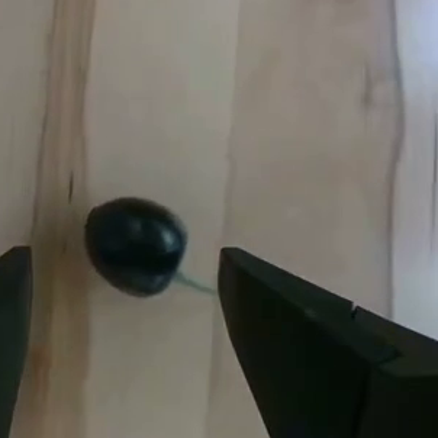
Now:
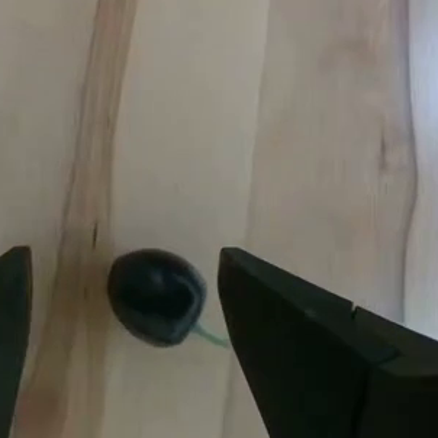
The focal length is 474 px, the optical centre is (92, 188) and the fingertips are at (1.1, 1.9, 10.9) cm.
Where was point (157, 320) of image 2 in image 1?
[137, 271]
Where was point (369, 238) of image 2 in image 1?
[355, 177]
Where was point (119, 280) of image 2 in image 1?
[97, 232]
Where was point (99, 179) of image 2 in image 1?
[72, 132]
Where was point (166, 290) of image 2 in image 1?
[145, 239]
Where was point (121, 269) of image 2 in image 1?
[98, 220]
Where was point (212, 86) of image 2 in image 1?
[187, 25]
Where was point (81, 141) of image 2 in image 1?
[52, 91]
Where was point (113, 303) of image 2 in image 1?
[92, 256]
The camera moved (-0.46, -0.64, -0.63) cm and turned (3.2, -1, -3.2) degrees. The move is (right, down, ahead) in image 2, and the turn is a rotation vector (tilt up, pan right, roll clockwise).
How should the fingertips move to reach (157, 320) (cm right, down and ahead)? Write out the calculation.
Match in image 1: (137, 271)
Lens distortion: small
Corrected for the turn = (137, 271) rotated by (-3.2, 1, 3.2) degrees = (140, 301)
Disparity in y = 301 − 320 = -19 px
Pixels from centre = 301 − 188 = 113 px
Depth = (focal length × move down − pixels from centre × move ahead) / disparity = (474 × (-0.64) − 113 × (-0.63)) / (-19) = (-303.36 − (-71.19)) / (-19) = -232.17 / (-19) = 12.2 cm
Right of the camera = (x − centre x) × depth / focal length = (157 − 92) × 12.2 / 474 = 1.7 cm
Down from the camera = (y − centre y) × depth / focal length = (320 − 188) × 12.2 / 474 = 3.4 cm
Offset = (right, down, depth) − fingertips = (1.7, 3.4, 12.2) − (1.1, 1.9, 10.9) = (0.6, 1.5, 1.3) cm
Would the fingertips close on that exact spot? no
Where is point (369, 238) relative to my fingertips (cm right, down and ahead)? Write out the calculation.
Match in image 1: (355, 177)
Lens distortion: small
Corrected for the turn = (355, 177) rotated by (-3.2, 1, 3.2) degrees = (366, 219)
Disparity in y = 219 − 238 = -19 px
Pixels from centre = 219 − 188 = 31 px
Depth = (focal length × move down − pixels from centre × move ahead) / disparity = (474 × (-0.64) − 31 × (-0.63)) / (-19) = (-303.36 − (-19.53)) / (-19) = -283.83 / (-19) = 14.9 cm
Right of the camera = (x − centre x) × depth / focal length = (369 − 92) × 14.9 / 474 = 8.7 cm
Down from the camera = (y − centre y) × depth / focal length = (238 − 188) × 14.9 / 474 = 1.6 cm
Offset = (right, down, depth) − fingertips = (8.7, 1.6, 14.9) − (1.1, 1.9, 10.9) = (7.6, -0.3, 4.0) cm
Would the fingertips close on that exact spot? no
